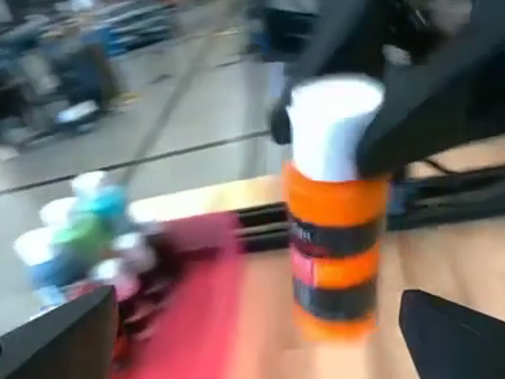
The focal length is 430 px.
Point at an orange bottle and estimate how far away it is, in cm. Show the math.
Position in the image: (336, 201)
Edges: (288, 207), (385, 207)
Apparent size = 385 − 288 = 97 px
Real size ≈ 3.0 cm
Depth = focal length × real size ÷ apparent size = 430 × 3.0 ÷ 97 = 13.3 cm
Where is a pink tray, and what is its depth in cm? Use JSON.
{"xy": [185, 378], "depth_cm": 41.7}
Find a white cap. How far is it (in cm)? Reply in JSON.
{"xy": [336, 102], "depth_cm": 11.4}
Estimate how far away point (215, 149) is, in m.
2.802
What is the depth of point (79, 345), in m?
0.084
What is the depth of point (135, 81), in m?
4.674
